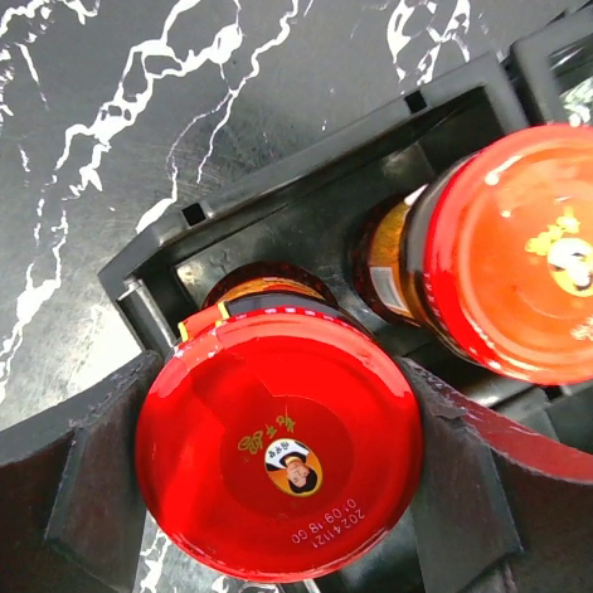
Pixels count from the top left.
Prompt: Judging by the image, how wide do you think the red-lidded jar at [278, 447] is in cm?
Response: 6.2

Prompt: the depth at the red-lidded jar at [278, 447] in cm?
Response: 10.6

